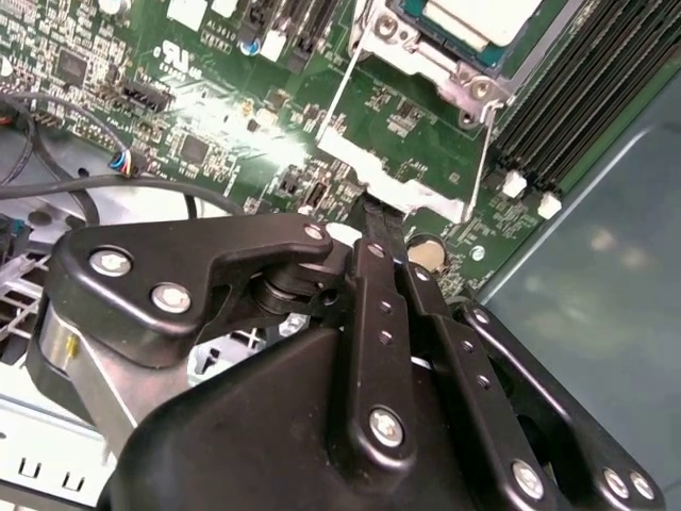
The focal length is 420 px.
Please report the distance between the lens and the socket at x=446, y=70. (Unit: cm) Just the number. 16.9
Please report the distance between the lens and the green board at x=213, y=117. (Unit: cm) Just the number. 18.6
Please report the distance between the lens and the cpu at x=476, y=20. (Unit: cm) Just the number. 15.8
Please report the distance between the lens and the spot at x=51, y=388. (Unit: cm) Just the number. 7.8
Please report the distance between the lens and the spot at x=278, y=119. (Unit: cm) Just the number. 18.6
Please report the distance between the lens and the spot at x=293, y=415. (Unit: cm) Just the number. 6.5
